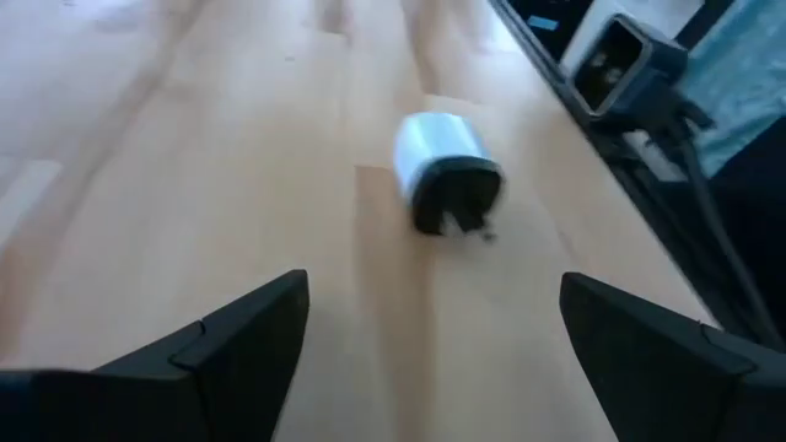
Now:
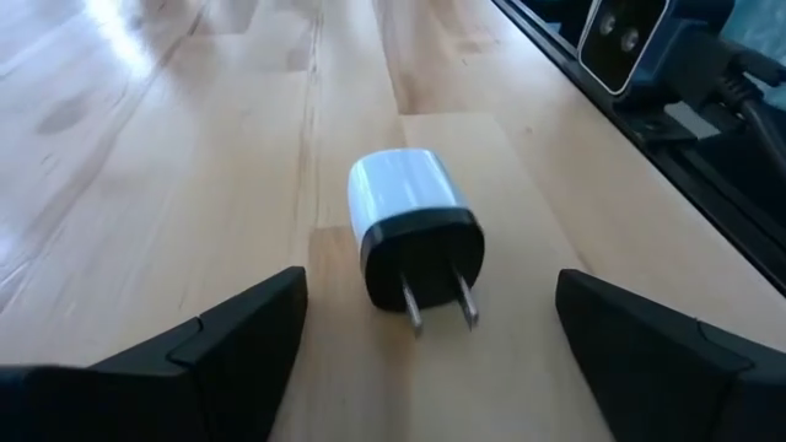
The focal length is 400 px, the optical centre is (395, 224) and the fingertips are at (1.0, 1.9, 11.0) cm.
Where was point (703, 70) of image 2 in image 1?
[659, 110]
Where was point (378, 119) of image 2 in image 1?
[406, 92]
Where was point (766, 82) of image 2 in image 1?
[699, 127]
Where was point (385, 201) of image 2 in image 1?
[435, 146]
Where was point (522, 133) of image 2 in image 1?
[518, 129]
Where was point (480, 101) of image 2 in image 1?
[487, 96]
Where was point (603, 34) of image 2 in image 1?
[592, 67]
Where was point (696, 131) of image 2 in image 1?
[643, 156]
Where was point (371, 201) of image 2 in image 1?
[423, 145]
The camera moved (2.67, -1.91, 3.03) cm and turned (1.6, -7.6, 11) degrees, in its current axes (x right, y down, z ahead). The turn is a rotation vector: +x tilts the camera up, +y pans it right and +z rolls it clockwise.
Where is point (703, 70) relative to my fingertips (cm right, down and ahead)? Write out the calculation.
Same point in image 1: (659, 110)
Lens distortion: small
With the camera's turn undone = (659, 110) rotated by (-1.6, 7.6, -11) degrees = (710, 53)
Disparity in y = 53 - 70 = -17 px
Pixels from centre = 53 - 224 = -171 px
Depth = (focal length × move down - pixels from centre × move ahead) / disparity = (400 × (-1.91) - (-171) × 3.03) / (-17) = (-764 - (-518.13)) / (-17) = -245.87 / (-17) = 14.5 cm
Right of the camera ≈ 11.3 cm
Down from the camera ≈ -5.7 cm
From the fingertips = (right, down, depth) - fingertips = (11.3, -5.7, 14.5) - (1.0, 1.9, 11.0) = (10.3, -7.6, 3.5) cm
If I closed now, would that point be between the fingertips? no
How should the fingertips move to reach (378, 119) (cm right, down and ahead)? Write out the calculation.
Same point in image 1: (406, 92)
Lens distortion: small
With the camera's turn undone = (406, 92) rotated by (-1.6, 7.6, -11) degrees = (434, 98)
Disparity in x = 434 - 378 = 56 px
Pixels from centre = 434 - 395 = 39 px
Depth = (focal length × move right - pixels from centre × move ahead) / disparity = (400 × 2.67 - 39 × 3.03) / 56 = (1068 - 118.17) / 56 = 949.83 / 56 = 17.0 cm
Right of the camera = (x - centre x) × depth / focal length = (378 - 395) × 17.0 / 400 = -0.7 cm
Down from the camera = (y - centre y) × depth / focal length = (119 - 224) × 17.0 / 400 = -4.5 cm
From the fingertips = (right, down, depth) - fingertips = (-0.7, -4.5, 17.0) - (1.0, 1.9, 11.0) = (-1.7, -6.4, 6.0) cm
If I closed now, would that point be between the fingertips? no
